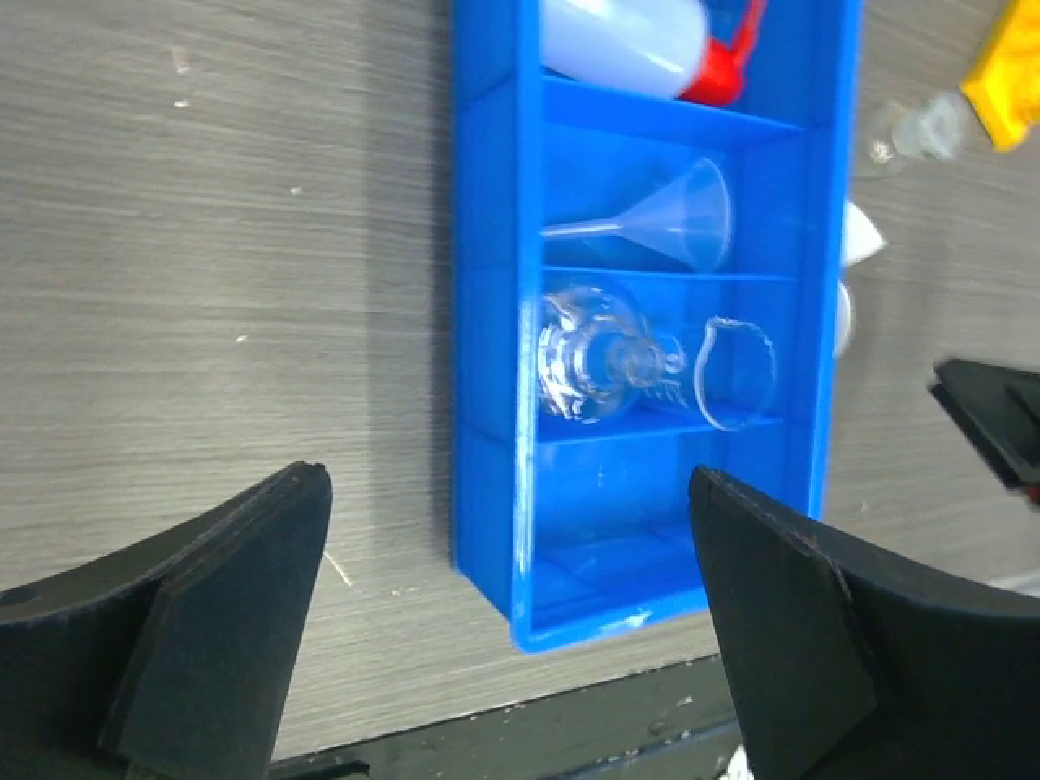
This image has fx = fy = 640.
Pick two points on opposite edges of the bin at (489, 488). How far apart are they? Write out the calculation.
Real span ≈ 20.8 cm
Opposite edges: (452, 326), (836, 326)
Span in the image = 836 - 452 = 384 px
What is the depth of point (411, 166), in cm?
31.7
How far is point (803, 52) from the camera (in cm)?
34.4
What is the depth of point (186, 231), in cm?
27.6
